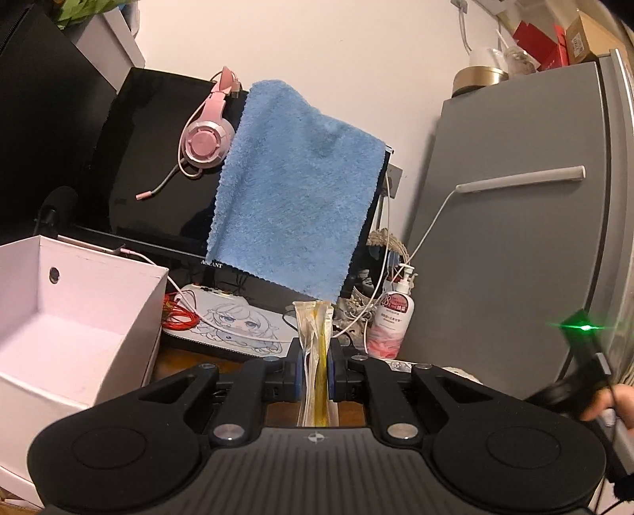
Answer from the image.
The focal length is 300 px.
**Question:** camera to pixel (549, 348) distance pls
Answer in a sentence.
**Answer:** The distance between the camera and pixel (549, 348) comes out to 31.7 cm.

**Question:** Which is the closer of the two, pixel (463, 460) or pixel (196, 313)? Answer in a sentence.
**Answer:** In this photo, of pixel (463, 460) and pixel (196, 313), the one closer to the camera is pixel (463, 460).

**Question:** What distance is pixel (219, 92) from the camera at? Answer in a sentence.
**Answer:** In camera coordinates, pixel (219, 92) has a depth of 41.0 cm.

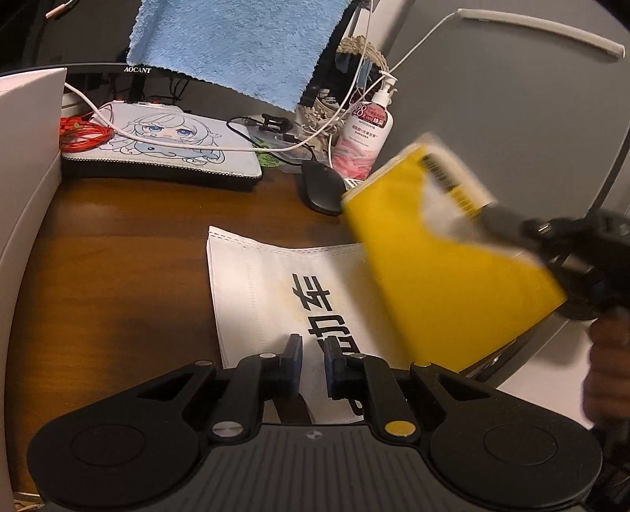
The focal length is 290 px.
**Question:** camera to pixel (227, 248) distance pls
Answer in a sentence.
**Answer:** The distance between the camera and pixel (227, 248) comes out to 21.6 cm.

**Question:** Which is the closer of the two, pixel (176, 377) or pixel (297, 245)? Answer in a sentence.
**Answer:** In this photo, of pixel (176, 377) and pixel (297, 245), the one closer to the camera is pixel (176, 377).

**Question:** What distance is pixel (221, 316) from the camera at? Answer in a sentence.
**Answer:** In camera coordinates, pixel (221, 316) has a depth of 16.8 cm.

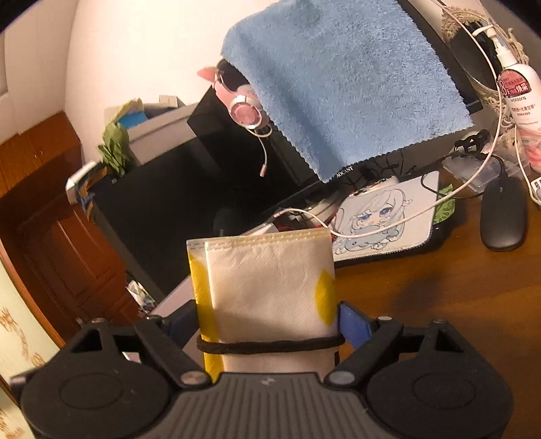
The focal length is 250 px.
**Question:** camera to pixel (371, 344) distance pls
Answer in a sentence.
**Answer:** The distance between the camera and pixel (371, 344) comes out to 7.1 cm.

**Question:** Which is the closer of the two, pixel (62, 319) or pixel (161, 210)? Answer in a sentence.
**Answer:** In this photo, of pixel (62, 319) and pixel (161, 210), the one closer to the camera is pixel (161, 210).

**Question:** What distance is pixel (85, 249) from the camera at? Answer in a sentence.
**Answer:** In camera coordinates, pixel (85, 249) has a depth of 187.5 cm.

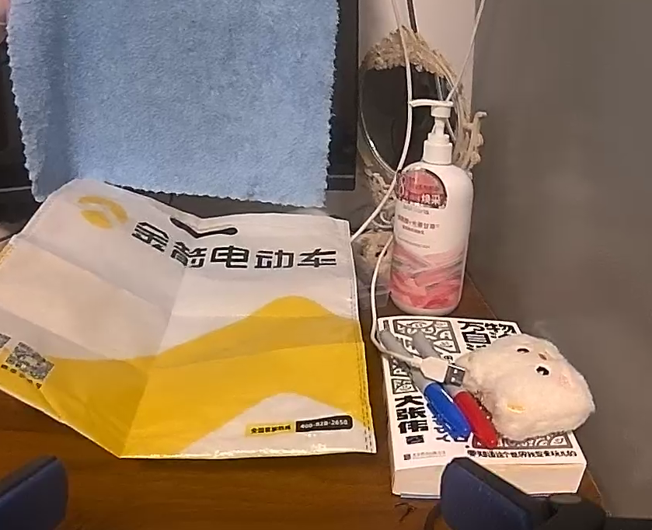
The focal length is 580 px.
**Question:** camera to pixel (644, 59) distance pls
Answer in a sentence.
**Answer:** The distance between the camera and pixel (644, 59) comes out to 29.5 cm.

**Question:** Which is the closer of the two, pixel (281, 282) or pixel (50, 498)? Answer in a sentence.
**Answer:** In this photo, of pixel (281, 282) and pixel (50, 498), the one closer to the camera is pixel (50, 498).

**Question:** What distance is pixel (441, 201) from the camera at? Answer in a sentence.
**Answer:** In camera coordinates, pixel (441, 201) has a depth of 48.5 cm.

